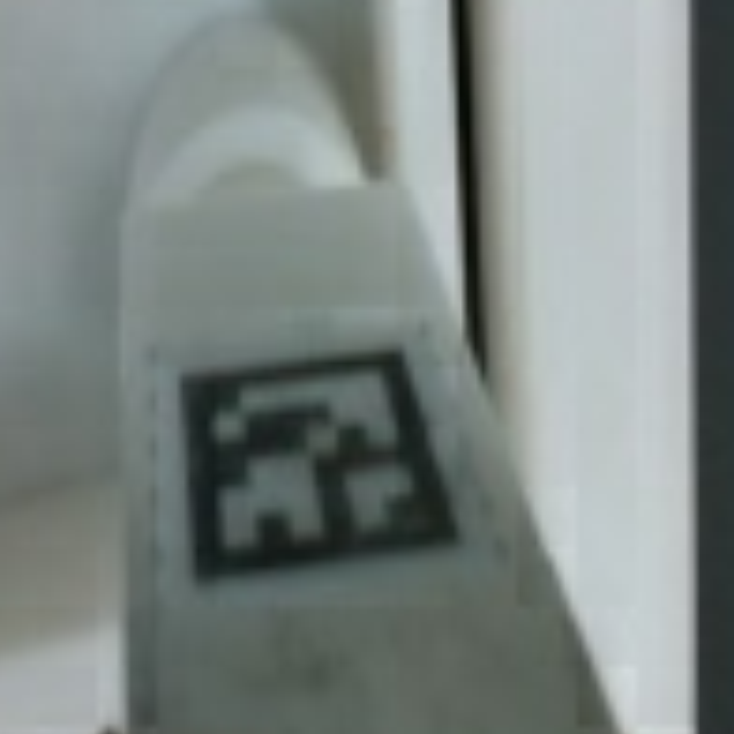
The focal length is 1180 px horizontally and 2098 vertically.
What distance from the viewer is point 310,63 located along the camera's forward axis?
0.156m

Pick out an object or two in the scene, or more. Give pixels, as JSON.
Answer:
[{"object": "leg", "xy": [325, 535]}]

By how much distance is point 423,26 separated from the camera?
5.43 inches

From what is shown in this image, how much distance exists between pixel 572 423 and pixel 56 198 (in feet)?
0.236

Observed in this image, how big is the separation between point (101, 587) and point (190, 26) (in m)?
0.044

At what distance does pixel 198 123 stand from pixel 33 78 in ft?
0.104

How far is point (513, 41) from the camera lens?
0.139 m

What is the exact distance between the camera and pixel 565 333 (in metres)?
0.148

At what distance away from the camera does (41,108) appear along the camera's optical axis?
159 mm

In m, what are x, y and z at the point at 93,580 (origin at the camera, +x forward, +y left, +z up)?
(0.157, 0.036, -0.016)

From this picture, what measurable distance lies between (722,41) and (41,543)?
0.105 m

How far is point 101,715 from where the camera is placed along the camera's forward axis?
5.97 inches

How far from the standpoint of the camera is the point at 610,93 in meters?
0.142

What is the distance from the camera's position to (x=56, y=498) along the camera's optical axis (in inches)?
6.67

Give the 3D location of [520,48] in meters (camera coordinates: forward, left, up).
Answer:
(0.140, -0.018, 0.021)
